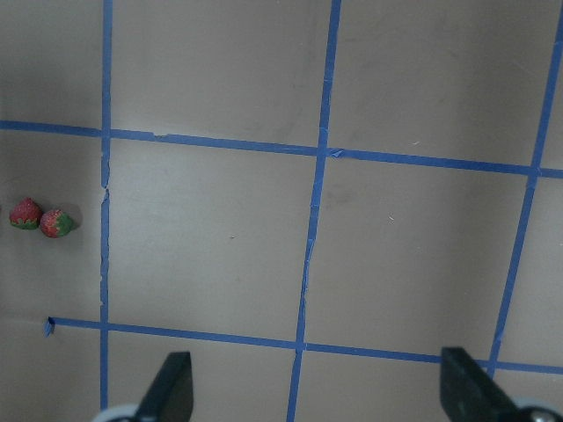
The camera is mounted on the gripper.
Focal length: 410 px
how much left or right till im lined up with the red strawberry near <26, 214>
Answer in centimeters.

left: 30.3 cm

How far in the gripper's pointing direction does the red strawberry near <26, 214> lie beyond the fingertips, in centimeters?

29.8 cm

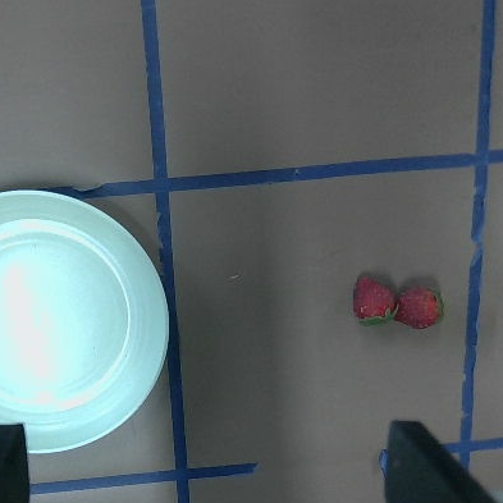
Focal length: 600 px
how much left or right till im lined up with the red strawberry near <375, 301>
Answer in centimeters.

right: 13.8 cm

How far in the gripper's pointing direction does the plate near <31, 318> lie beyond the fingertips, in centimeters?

28.6 cm

